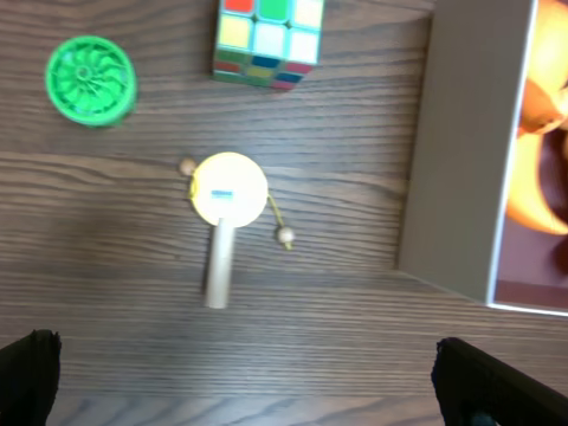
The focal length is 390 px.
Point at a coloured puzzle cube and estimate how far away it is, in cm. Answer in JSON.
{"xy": [269, 28], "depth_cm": 20.5}
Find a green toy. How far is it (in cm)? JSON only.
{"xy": [90, 78], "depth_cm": 22.6}
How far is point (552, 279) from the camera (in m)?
0.297
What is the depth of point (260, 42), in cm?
20.5
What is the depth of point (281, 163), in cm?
26.7
